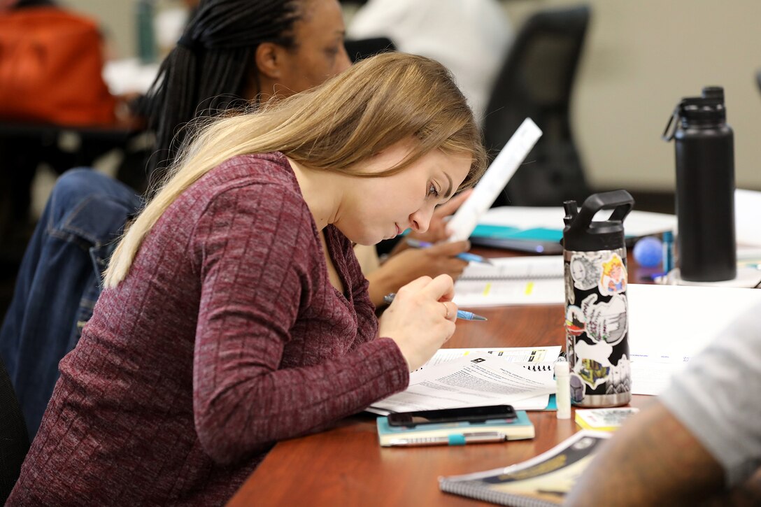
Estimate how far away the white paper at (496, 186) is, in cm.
375.8
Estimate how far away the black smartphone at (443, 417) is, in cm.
294.5
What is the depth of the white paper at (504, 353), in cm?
327.9
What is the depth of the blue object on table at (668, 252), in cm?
372.0
